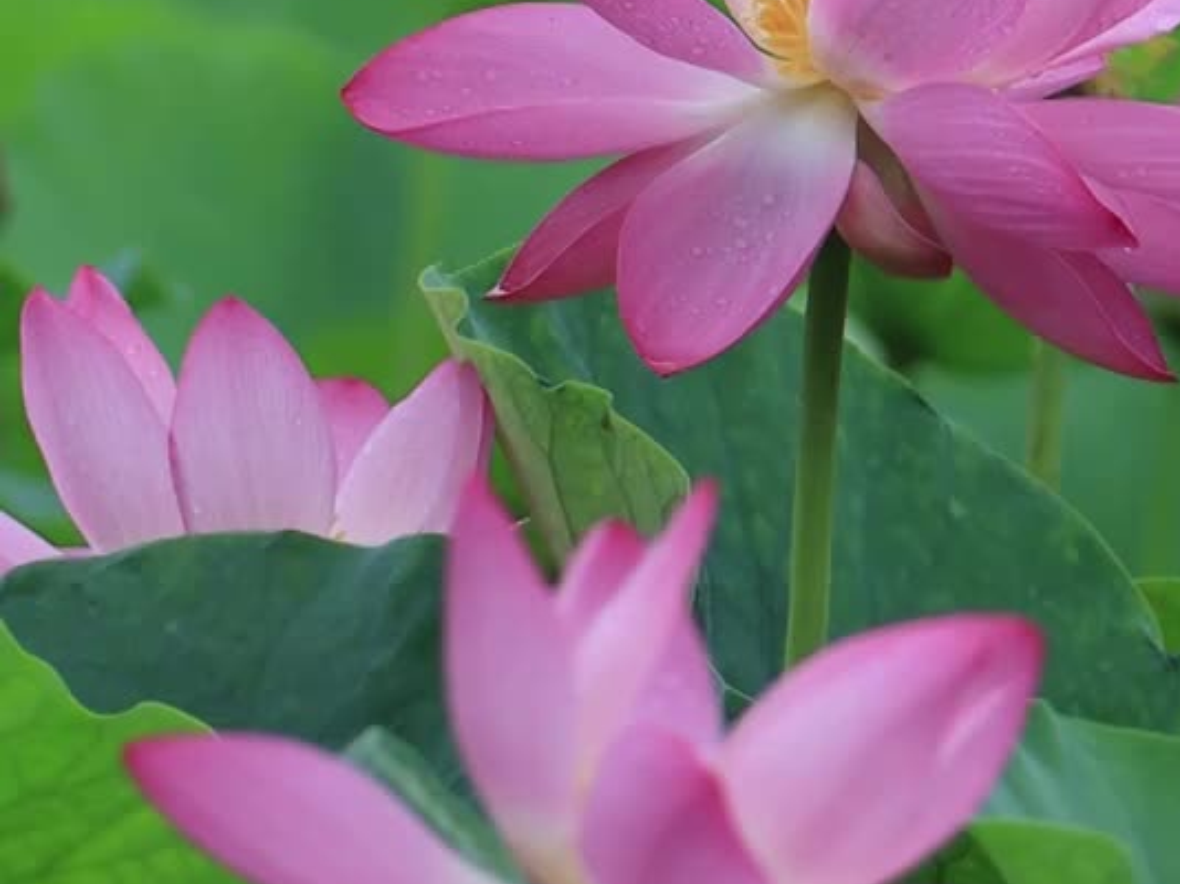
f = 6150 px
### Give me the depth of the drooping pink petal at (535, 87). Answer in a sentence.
It's 1.32 m away.

